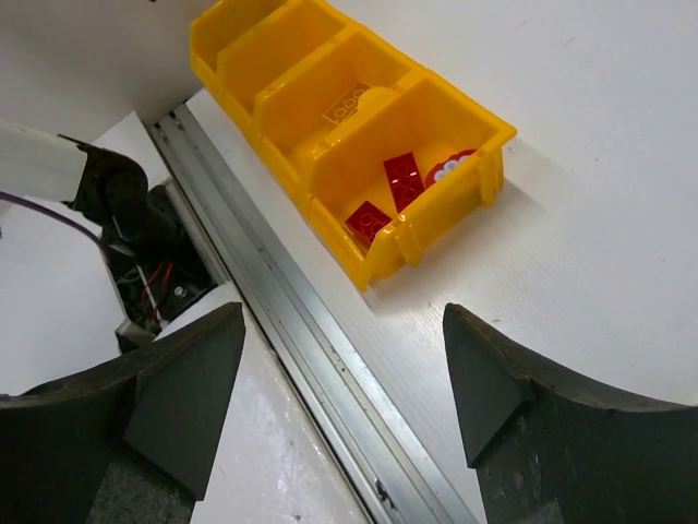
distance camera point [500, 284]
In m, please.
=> 0.365 m
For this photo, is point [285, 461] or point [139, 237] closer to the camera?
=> Point [285, 461]
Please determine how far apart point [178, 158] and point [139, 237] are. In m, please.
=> 0.211 m
